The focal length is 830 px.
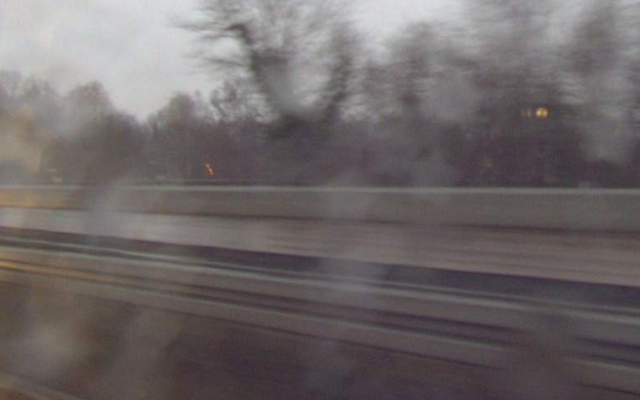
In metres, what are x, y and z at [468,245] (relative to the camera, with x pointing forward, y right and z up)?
(4.09, 0.75, -0.22)

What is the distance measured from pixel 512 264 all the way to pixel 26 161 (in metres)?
62.6

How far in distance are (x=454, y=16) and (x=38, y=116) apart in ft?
163

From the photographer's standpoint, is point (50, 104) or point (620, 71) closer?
point (620, 71)

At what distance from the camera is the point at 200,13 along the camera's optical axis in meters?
31.8

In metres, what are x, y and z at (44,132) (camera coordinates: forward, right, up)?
(65.67, -20.90, 5.13)

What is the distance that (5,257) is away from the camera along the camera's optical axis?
24.7 ft

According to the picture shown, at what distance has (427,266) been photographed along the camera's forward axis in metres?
4.97

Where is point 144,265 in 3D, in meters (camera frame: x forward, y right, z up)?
(6.45, -1.31, -0.48)

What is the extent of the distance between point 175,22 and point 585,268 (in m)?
29.1

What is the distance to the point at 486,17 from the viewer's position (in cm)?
2110

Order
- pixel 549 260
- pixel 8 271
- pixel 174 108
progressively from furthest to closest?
1. pixel 174 108
2. pixel 8 271
3. pixel 549 260

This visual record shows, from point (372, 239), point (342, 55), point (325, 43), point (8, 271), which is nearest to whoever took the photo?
point (372, 239)

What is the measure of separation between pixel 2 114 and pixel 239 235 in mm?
64243

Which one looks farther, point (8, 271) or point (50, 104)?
point (50, 104)

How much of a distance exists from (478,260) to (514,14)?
19.3m

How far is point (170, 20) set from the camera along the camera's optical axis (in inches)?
1244

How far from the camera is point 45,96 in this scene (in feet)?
220

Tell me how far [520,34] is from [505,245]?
62.8ft

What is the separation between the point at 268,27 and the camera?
3080 cm

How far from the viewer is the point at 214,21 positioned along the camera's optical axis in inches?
1182

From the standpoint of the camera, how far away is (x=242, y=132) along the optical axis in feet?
121

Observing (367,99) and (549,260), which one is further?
(367,99)
